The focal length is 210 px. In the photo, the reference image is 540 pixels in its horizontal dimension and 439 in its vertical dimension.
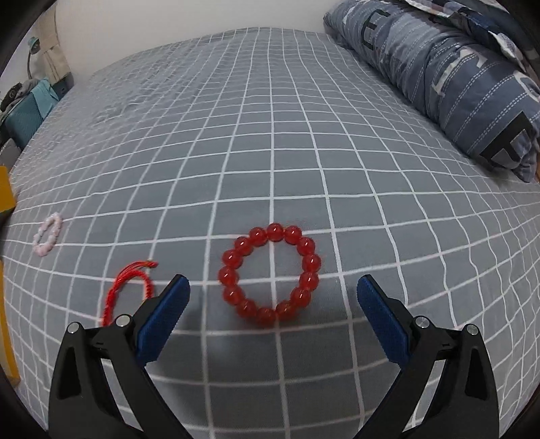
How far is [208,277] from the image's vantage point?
0.464ft

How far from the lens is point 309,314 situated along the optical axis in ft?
0.422

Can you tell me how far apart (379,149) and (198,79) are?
1.475 feet

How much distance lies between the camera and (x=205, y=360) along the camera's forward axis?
108 millimetres

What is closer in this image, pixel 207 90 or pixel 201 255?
pixel 201 255

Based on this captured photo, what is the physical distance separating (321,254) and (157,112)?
38.1 cm

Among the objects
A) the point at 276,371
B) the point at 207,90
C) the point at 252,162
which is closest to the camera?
the point at 276,371

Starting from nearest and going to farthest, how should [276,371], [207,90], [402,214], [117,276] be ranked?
[276,371] < [117,276] < [402,214] < [207,90]

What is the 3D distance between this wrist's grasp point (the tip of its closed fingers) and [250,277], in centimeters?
2.4

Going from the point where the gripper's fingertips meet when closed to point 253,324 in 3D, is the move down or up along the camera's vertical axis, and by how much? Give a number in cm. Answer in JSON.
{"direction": "down", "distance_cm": 3.2}

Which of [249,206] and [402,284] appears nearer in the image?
[402,284]

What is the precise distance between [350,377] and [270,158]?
21.2cm

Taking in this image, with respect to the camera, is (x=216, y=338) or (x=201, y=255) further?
(x=201, y=255)

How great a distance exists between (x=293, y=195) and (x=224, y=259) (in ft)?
0.273

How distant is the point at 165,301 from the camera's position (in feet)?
0.268

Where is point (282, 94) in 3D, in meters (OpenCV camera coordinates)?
(0.014, -0.235, 0.338)

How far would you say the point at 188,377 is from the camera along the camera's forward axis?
0.100m

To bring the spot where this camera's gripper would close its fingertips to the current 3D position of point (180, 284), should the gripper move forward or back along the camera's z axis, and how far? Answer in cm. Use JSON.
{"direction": "back", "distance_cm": 2.9}

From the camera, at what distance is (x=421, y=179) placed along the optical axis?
7.83 inches

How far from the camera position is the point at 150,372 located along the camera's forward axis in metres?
0.097

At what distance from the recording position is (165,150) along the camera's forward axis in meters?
0.233

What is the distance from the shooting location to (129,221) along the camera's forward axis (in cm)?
16.7

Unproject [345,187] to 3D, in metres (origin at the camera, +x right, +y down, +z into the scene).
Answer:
(0.067, -0.032, 0.191)

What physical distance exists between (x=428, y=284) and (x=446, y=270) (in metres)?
0.027

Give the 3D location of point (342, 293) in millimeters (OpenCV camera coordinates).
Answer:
(47, 52, 135)

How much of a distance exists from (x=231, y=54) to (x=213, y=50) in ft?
0.342

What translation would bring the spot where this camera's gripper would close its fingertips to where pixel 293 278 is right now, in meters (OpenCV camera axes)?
(0.011, 0.005, 0.014)
